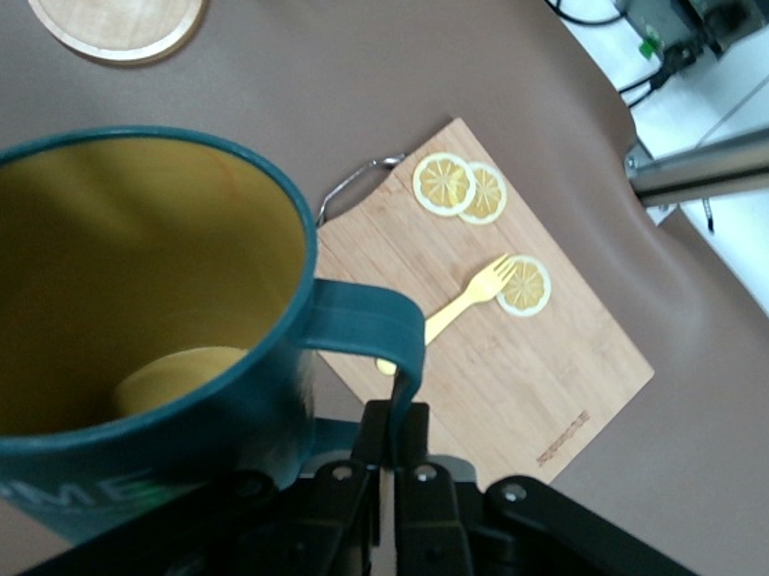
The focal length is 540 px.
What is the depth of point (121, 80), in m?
0.450
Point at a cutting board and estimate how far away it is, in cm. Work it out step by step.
Location: (518, 390)
Opposite edges: (375, 191), (576, 454)
Size in the image = sqrt((576 - 375)^2 + (454 - 191)^2) = 331 px
Actual size ≈ 32.3 cm
Depth = focal length * actual size / size in the image = 540 * 32.3 / 331 = 52.7 cm
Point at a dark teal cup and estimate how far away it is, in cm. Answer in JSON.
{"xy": [145, 244], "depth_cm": 14.4}
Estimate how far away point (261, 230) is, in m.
0.139
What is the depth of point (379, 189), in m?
0.484
